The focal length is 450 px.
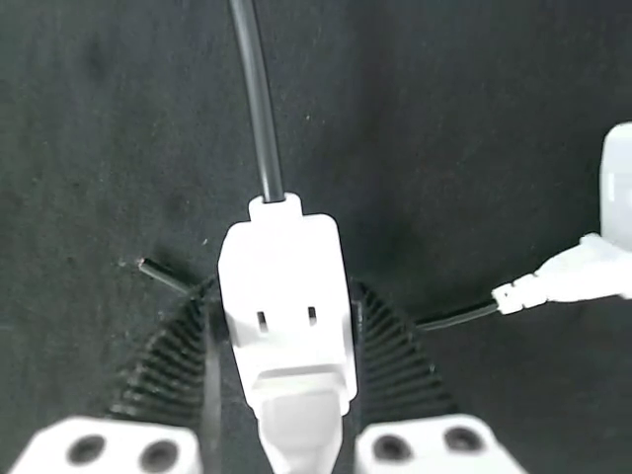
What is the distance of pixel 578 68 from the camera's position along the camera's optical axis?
5.35 inches

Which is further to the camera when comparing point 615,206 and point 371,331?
point 615,206

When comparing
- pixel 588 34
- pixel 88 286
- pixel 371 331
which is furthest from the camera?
pixel 88 286

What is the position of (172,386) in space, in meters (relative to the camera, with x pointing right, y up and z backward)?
(-0.027, -0.031, -0.089)

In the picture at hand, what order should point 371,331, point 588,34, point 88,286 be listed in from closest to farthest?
point 371,331, point 588,34, point 88,286

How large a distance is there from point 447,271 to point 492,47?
0.072 metres

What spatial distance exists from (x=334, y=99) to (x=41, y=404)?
0.158m

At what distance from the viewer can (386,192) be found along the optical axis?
0.148 meters

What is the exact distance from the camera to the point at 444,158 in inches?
5.69

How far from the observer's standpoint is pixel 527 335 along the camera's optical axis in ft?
0.531

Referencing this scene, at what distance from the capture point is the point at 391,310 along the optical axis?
4.45 inches

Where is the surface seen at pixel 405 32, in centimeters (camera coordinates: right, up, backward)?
(2.8, 5.9, -13.4)

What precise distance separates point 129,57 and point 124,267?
0.069 metres

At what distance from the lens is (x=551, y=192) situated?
5.77 inches

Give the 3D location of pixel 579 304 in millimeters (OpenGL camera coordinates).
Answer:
(94, -26, -158)

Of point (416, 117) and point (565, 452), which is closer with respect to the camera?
point (416, 117)

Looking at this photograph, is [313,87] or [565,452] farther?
[565,452]

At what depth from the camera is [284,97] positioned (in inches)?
5.51

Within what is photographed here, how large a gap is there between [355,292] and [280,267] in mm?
25

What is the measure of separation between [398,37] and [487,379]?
0.408ft

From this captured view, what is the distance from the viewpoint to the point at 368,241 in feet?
0.502

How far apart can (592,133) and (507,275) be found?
5.2cm

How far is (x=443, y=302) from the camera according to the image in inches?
6.25
